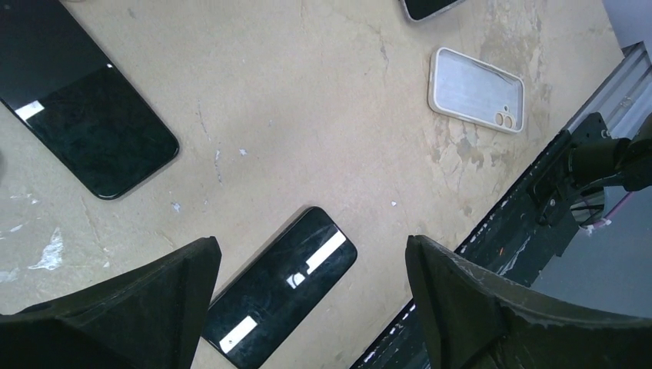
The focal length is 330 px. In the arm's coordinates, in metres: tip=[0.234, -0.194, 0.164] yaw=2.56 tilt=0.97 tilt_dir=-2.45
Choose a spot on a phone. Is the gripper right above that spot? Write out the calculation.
Phone: pixel (68, 95)
Spot straight below the gripper: (251, 228)
Offset right in the picture: about -0.134 m
Offset up in the picture: about 0.096 m
Picture right, in the arm's axes = (cos(yaw), sin(yaw)) = (cos(2.56), sin(2.56)) = (-0.836, 0.549)
Picture up, in the arm's axes = (-sin(yaw), cos(yaw)) = (-0.549, -0.836)
Move = offset right * picture right + offset up * picture up = -0.134 * (-0.836, 0.549) + 0.096 * (-0.549, -0.836) = (0.059, -0.154) m
Target = tip + move = (0.234, -0.194) + (0.059, -0.154) = (0.293, -0.348) m
Distance to move = sqrt(0.059^2 + (-0.154)^2) = 0.165 m
Lined up (within 0.02 m)? 0.165 >= 0.02, so no
